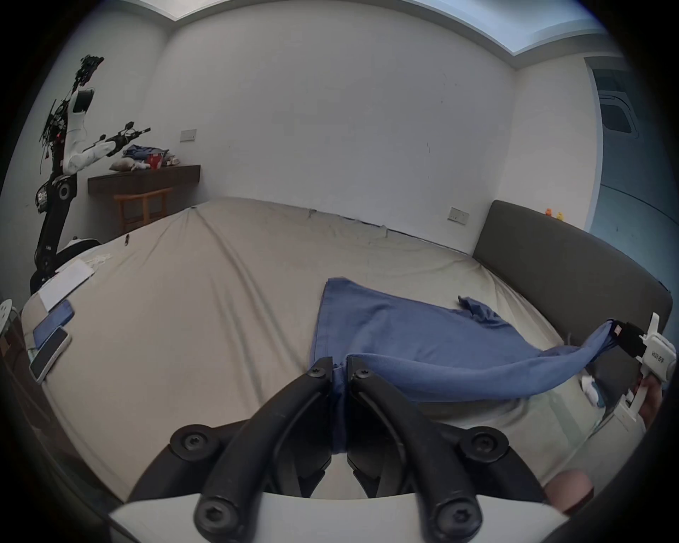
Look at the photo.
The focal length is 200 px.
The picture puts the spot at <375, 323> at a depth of 411 mm.
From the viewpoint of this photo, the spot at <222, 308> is 358 mm away.
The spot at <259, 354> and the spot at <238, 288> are 194 mm apart.
